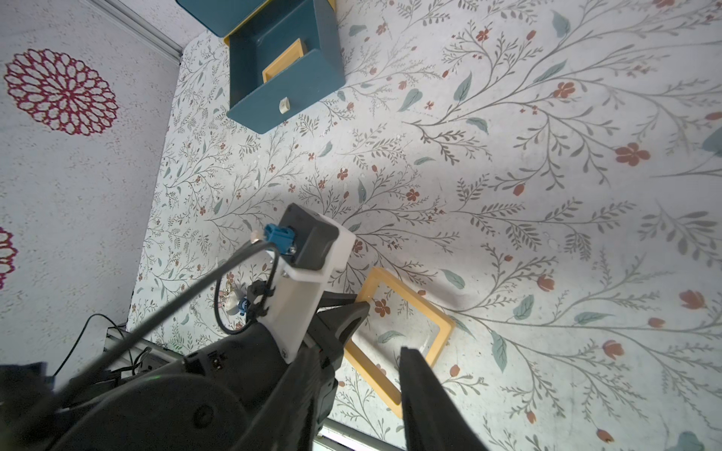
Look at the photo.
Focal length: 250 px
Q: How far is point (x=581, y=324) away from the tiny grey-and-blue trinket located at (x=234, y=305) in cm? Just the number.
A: 40.5
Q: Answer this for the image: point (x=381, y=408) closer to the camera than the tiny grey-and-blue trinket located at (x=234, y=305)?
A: yes
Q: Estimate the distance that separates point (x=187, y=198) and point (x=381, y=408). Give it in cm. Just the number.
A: 53.6
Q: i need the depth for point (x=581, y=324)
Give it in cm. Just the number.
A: 20.0
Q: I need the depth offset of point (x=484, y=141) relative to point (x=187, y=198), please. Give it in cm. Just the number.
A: -28.3
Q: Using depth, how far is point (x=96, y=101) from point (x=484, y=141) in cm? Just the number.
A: 87.7
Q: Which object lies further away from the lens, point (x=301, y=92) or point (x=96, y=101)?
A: point (x=96, y=101)
